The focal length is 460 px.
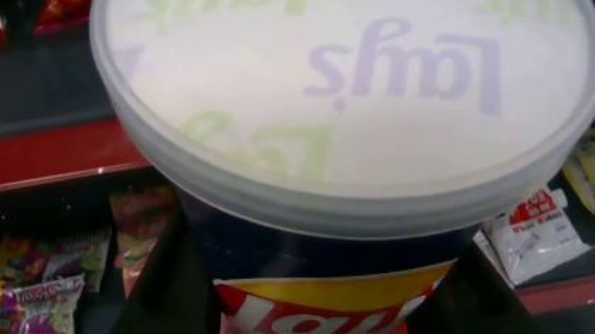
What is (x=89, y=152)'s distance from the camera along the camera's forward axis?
0.343m

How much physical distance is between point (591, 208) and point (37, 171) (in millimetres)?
799

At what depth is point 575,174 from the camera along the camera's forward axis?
0.804 metres

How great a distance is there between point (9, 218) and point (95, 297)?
0.237 meters

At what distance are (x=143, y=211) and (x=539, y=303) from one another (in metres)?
0.635

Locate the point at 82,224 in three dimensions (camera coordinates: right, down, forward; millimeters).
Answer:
(-382, 103, 794)

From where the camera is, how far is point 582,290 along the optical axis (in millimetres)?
690

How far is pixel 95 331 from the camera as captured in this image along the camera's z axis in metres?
0.652

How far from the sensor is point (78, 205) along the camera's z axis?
780 millimetres

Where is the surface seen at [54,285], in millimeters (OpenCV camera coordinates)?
(-371, 181, 672)

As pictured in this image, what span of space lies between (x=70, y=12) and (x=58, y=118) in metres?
0.172

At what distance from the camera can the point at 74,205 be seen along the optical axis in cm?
77.9

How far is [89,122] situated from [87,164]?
33 millimetres

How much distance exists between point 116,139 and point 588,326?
1102 millimetres

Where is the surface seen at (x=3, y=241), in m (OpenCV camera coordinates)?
(-0.507, 0.128, 0.758)

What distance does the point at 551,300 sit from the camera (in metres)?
0.686

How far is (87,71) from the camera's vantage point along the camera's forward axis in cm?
39.5

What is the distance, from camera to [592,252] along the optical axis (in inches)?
27.87
